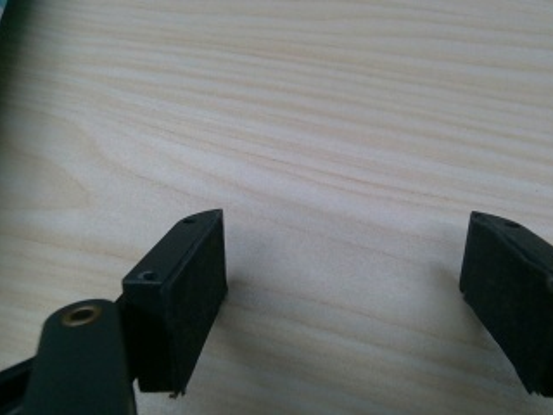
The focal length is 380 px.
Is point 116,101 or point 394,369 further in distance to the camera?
point 116,101

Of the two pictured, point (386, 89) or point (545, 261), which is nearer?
point (545, 261)

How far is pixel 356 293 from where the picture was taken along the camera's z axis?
10.2cm

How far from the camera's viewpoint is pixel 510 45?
15.1 centimetres

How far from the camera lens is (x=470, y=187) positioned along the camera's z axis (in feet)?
0.384

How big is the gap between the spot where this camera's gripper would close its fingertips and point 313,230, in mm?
7

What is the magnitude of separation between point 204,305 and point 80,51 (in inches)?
5.50

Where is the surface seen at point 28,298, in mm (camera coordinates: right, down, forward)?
(-68, 25, 109)

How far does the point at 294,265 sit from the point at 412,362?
0.040 m

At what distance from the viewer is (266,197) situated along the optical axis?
0.120m

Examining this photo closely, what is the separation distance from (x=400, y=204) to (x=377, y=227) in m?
0.011

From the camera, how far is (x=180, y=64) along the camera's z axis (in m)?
0.156

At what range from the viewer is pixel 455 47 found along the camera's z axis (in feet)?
0.500

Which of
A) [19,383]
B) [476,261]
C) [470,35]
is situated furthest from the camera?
[470,35]

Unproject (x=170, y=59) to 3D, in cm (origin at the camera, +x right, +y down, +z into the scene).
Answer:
(-4.3, -6.1, 15.8)

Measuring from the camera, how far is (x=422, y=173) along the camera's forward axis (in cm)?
12.1

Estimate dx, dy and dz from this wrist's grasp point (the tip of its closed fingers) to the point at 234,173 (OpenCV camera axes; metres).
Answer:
(-0.032, -0.018, 0.015)

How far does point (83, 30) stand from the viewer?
172 mm

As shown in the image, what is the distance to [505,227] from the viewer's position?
77mm

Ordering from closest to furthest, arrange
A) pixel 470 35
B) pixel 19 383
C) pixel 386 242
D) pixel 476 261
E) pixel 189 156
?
pixel 19 383
pixel 476 261
pixel 386 242
pixel 189 156
pixel 470 35

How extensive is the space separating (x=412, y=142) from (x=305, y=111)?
4.0 centimetres

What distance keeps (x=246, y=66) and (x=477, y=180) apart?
0.323 ft

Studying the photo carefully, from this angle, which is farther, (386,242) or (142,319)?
(386,242)

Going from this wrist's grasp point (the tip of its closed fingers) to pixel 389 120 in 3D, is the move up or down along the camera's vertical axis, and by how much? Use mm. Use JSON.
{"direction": "up", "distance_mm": 38}

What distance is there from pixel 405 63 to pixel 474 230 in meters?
0.093

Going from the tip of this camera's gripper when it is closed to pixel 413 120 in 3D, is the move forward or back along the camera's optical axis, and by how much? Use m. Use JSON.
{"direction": "forward", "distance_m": 0.022}

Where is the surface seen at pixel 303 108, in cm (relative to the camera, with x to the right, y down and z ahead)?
(1.0, -3.7, 14.0)
